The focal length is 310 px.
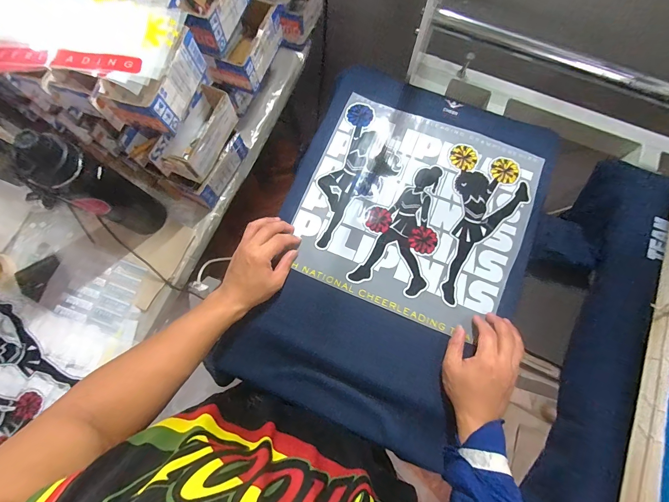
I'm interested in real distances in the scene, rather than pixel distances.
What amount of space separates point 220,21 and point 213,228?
38.8cm

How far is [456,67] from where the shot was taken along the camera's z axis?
748 millimetres

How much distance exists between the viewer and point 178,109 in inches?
20.66

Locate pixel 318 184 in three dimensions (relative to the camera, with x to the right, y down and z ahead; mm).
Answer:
(-29, -117, 551)

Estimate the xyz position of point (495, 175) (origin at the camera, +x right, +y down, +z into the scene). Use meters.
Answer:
(0.285, -0.133, 0.556)

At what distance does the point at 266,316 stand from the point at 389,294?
19.6cm

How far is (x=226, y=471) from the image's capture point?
229mm

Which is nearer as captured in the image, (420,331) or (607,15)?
(420,331)

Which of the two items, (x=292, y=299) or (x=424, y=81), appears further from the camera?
(x=424, y=81)

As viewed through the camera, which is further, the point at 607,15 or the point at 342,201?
the point at 607,15

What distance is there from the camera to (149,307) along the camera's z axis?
2.078ft

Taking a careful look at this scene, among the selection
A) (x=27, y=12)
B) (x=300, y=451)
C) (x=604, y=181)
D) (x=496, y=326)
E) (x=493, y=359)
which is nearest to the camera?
(x=300, y=451)

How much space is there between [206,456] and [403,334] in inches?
13.00

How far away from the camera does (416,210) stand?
1.770 ft

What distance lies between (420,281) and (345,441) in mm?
254

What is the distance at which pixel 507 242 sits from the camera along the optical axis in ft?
1.724

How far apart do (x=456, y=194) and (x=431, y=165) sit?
0.226 ft

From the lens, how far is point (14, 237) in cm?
67.4

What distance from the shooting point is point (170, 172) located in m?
0.598

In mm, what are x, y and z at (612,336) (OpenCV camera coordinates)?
(444, 137, 501)

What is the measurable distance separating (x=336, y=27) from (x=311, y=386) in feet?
2.715

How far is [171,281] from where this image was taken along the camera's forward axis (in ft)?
2.108

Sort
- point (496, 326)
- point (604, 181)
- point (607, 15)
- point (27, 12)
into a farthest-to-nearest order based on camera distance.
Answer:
point (607, 15) → point (604, 181) → point (27, 12) → point (496, 326)
